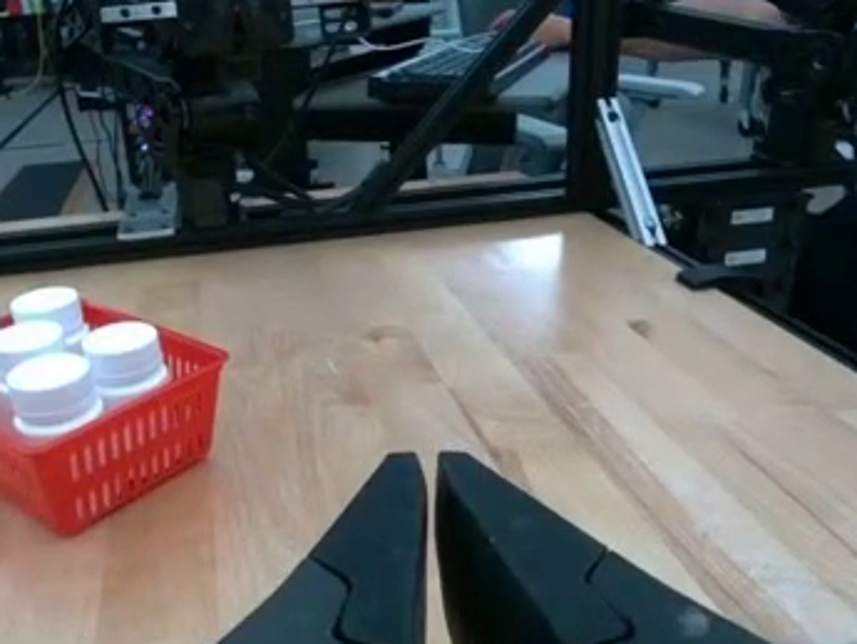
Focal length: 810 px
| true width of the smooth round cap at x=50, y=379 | 1.4in |
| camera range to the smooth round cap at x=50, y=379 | 14.0in |
